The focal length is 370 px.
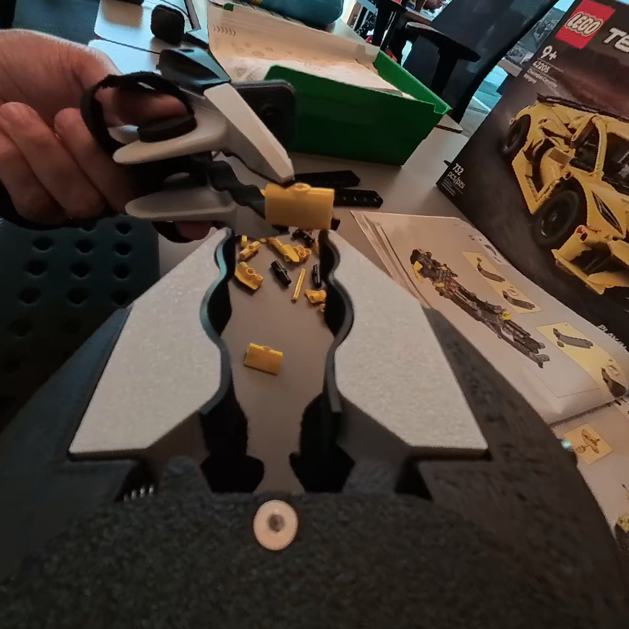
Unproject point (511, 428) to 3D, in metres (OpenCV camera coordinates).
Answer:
(0.034, 0.019, 0.072)

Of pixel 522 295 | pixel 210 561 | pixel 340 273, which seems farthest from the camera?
pixel 522 295

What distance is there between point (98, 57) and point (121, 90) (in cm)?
3.8

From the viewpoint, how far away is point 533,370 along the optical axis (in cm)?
34.7

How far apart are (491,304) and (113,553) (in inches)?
16.47

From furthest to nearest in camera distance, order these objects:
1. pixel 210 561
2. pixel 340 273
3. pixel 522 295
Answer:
pixel 522 295
pixel 340 273
pixel 210 561

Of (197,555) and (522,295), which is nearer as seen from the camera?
(197,555)

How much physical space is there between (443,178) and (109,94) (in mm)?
512

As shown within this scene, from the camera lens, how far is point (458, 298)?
15.46 inches

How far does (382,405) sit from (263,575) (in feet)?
0.114

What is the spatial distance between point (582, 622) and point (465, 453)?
0.023 meters

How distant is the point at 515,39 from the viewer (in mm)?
1087

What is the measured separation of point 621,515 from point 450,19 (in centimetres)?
160.6

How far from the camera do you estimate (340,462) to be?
0.759 feet

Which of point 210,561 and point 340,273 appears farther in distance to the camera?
point 340,273

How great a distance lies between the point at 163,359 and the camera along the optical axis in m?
0.079

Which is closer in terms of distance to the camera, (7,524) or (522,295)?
(7,524)

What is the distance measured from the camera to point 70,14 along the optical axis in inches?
37.74

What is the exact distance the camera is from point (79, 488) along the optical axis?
2.28 inches

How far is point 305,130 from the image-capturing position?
17.56 inches

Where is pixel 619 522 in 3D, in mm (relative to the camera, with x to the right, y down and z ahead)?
(208, 140, 295)

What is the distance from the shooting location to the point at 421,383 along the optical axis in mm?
79

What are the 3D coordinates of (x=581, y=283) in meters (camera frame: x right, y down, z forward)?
(0.295, -0.040, 0.437)
